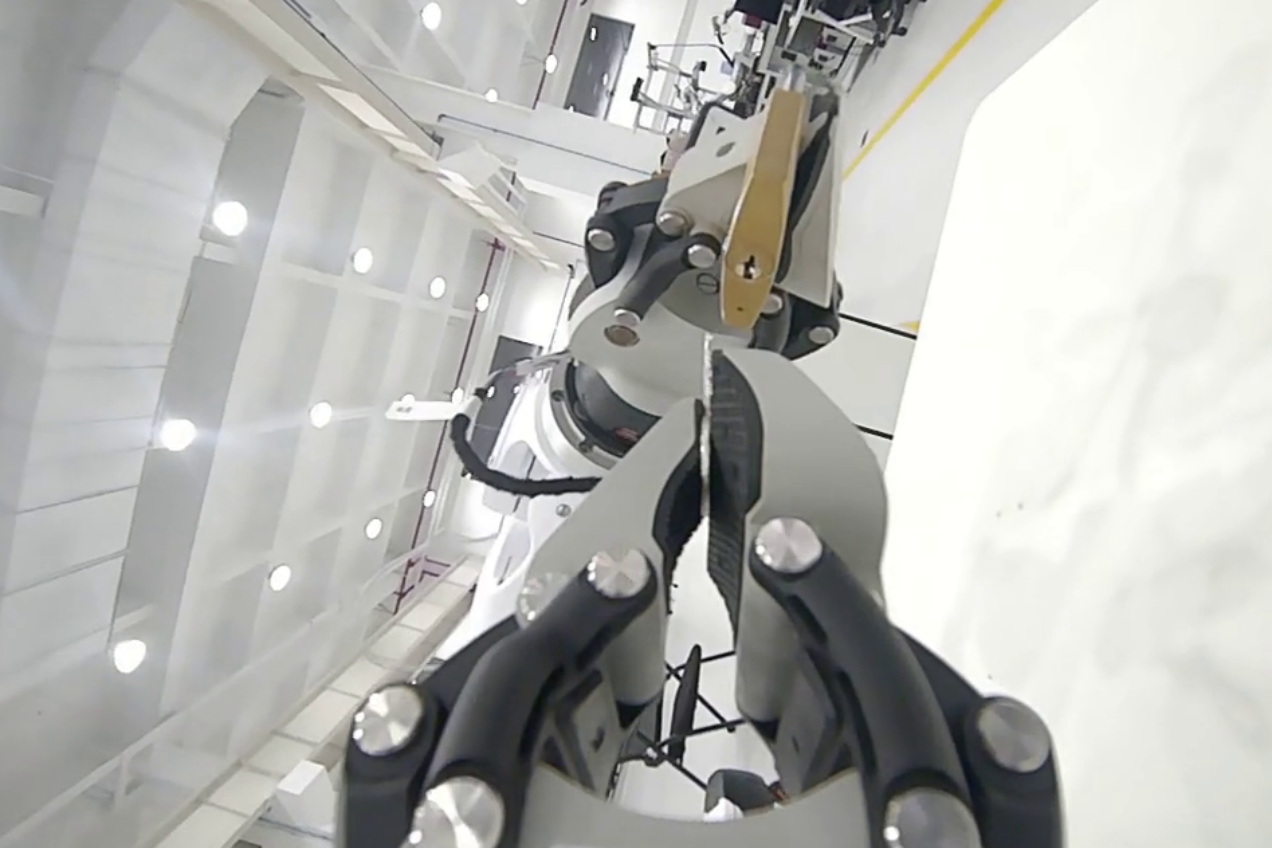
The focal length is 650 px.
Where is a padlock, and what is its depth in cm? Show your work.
Position in the image: (761, 207)
Opposite edges: (733, 326), (792, 89)
Apparent span = √((792 − 733)² + (326 − 89)²) = 244 px
Actual span ≈ 5.7 cm
Depth = focal length × actual span ÷ apparent span = 650 × 5.7 ÷ 244 = 15.2 cm
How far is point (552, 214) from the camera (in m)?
6.680
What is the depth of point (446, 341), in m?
6.737
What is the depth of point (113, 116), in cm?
317.6
